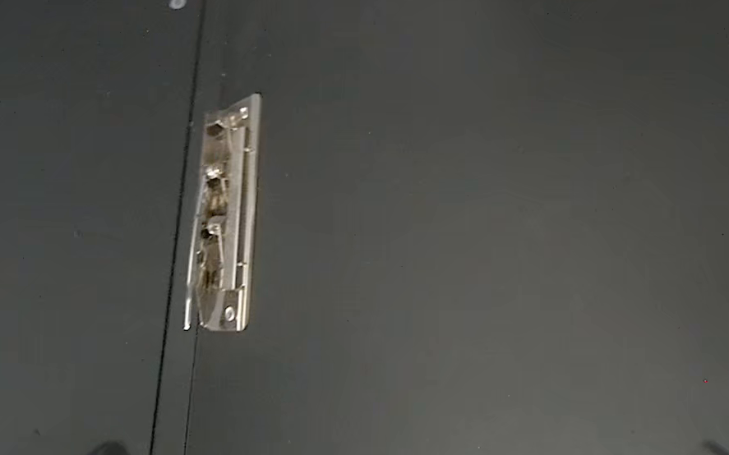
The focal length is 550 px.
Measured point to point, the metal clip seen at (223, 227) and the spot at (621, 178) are 0.180m apart.
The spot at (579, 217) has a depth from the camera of 0.145m.
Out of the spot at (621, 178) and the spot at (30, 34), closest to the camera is the spot at (621, 178).
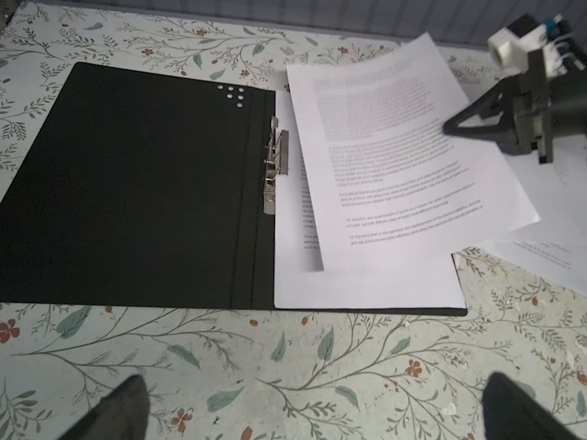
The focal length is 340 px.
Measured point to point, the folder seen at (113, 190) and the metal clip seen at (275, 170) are 0.180m apart.
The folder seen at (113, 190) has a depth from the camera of 0.381m.
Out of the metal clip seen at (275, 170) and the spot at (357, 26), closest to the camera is the metal clip seen at (275, 170).
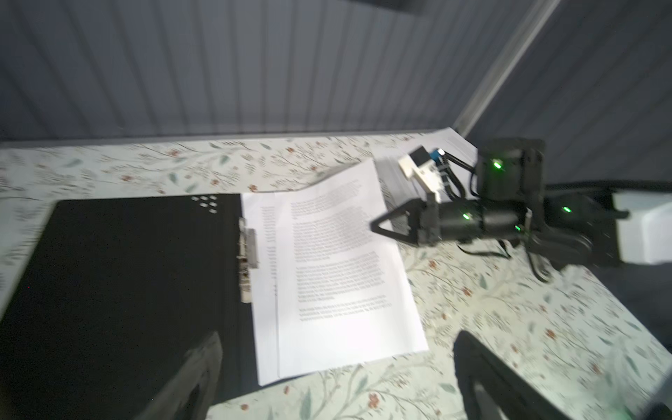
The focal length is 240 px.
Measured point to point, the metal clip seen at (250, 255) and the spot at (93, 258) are 0.207m apart.
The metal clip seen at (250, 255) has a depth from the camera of 0.383m.
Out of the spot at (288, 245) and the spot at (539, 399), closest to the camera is the spot at (539, 399).
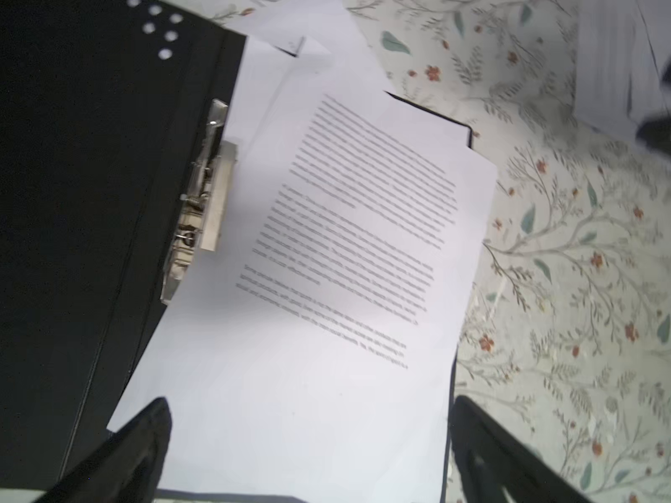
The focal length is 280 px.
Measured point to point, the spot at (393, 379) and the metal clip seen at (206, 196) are 0.187m apart.
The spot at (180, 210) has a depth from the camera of 0.185m.
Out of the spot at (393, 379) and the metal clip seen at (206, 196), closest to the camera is the metal clip seen at (206, 196).
